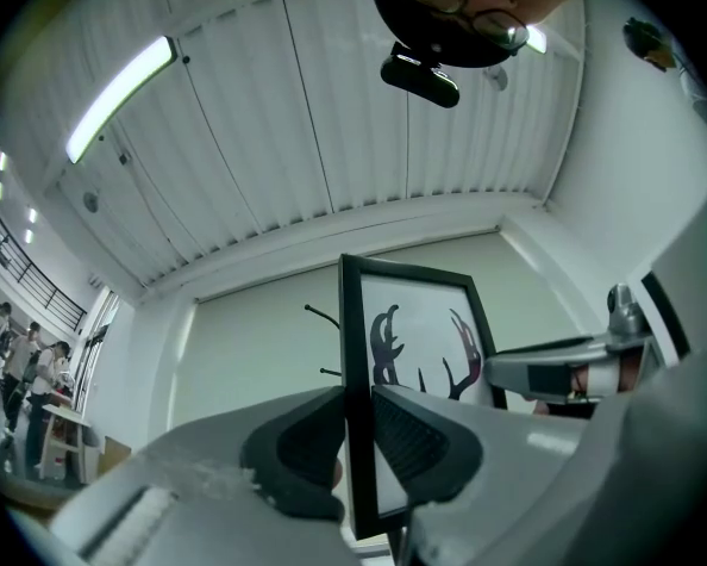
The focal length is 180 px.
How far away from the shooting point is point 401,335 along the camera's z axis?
12.7 cm

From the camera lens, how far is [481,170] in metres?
1.413

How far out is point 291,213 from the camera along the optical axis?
1.488 metres

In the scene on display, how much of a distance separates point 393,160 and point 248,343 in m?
1.837

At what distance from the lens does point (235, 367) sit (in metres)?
1.075

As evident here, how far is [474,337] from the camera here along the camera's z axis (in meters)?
0.140

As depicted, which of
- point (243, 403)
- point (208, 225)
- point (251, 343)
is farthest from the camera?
point (208, 225)

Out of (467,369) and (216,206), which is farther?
(216,206)

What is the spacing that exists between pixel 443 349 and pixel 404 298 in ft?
0.173

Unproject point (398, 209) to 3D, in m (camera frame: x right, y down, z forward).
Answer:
(0.395, -0.659, 1.515)

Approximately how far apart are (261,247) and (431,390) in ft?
5.448

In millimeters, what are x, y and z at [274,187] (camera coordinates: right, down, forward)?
(-629, -769, 1283)

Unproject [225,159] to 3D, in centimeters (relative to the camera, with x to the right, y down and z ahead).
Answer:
(-92.9, -92.1, 100.9)

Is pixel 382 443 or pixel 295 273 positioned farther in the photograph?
pixel 295 273

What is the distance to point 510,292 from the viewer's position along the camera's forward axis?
3.795 feet

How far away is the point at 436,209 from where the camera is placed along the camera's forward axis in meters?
1.491

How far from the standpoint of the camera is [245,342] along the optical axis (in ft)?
3.930

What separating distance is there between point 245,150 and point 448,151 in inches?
63.33

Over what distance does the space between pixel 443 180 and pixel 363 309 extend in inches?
73.55

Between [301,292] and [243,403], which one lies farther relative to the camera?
[301,292]

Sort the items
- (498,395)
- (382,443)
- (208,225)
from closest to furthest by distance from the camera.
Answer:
(382,443) → (498,395) → (208,225)

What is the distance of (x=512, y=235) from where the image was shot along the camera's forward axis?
145.4 centimetres

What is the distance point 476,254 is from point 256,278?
2028 mm
